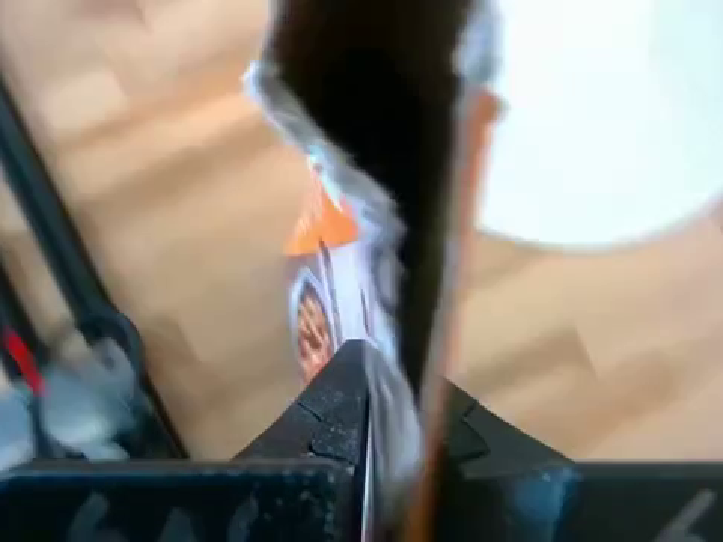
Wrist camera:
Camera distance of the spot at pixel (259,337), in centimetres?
About 33.1cm
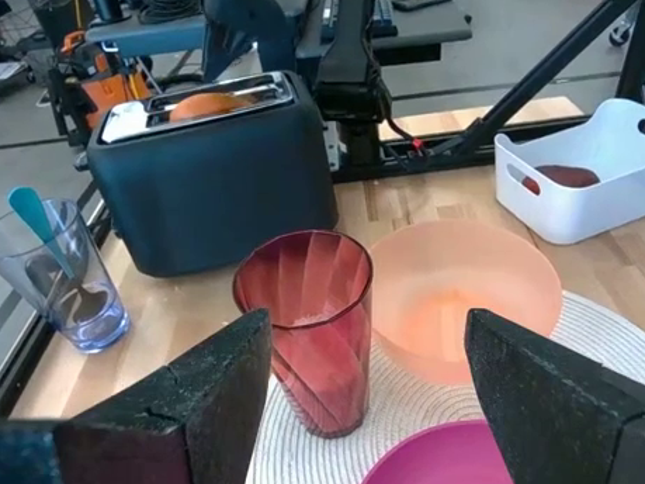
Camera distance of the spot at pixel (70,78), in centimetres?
About 246.1cm
